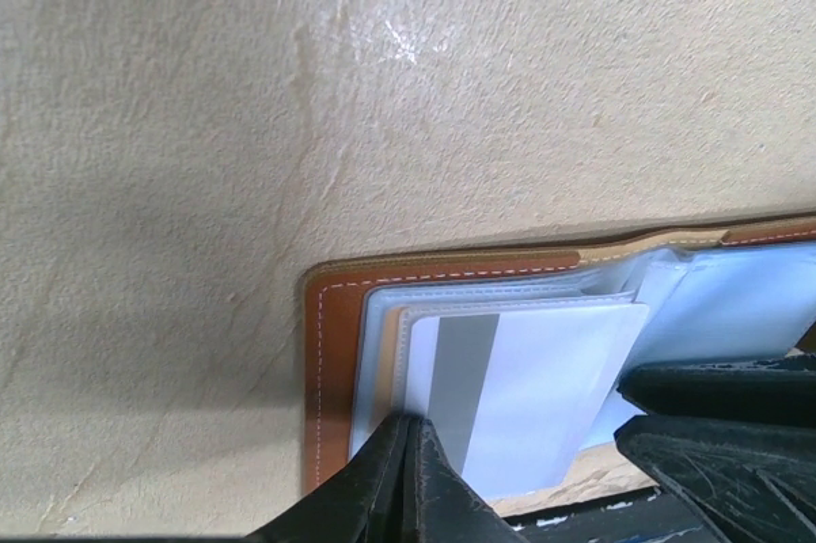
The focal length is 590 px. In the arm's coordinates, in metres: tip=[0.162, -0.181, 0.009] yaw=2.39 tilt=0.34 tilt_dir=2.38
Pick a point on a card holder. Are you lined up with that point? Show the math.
Card holder: at (329, 357)
Where the gripper would land: (396, 398)
Gap right in the image ~ -0.015 m
Gap up in the image ~ 0.028 m
Image right, in the arm's axes = (cos(yaw), sin(yaw)) = (cos(2.39), sin(2.39)) = (-0.731, 0.683)
Image up, in the arm's axes = (-sin(yaw), cos(yaw)) = (-0.683, -0.731)
Move = gap right * image right + gap up * image up = -0.015 * (-0.731, 0.683) + 0.028 * (-0.683, -0.731) = (-0.008, -0.031) m
Target = tip + move = (0.162, -0.181) + (-0.008, -0.031) = (0.154, -0.212) m
Length of the move = sqrt((-0.008)**2 + (-0.031)**2) = 0.032 m
Lined up (within 0.02 m)? 0.032 >= 0.02, so no
